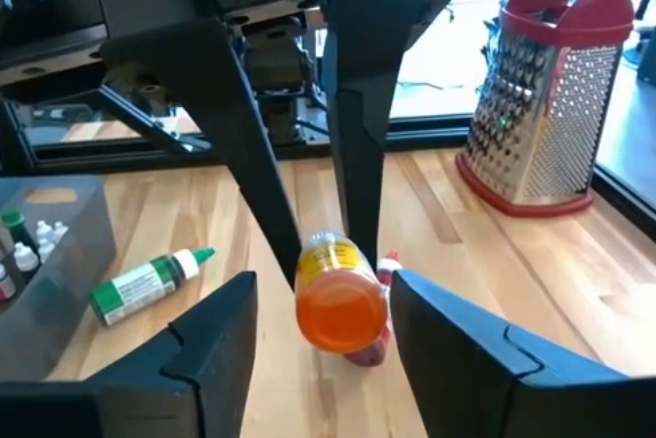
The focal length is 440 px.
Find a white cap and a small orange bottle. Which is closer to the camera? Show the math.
White cap: at (24, 256), depth: about 40.7 cm
Small orange bottle: at (340, 303), depth: about 8.9 cm
Compare the depths: 8.9 < 40.7
Answer: small orange bottle
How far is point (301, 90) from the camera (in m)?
0.569
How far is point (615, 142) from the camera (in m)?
2.267
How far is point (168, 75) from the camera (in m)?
0.102
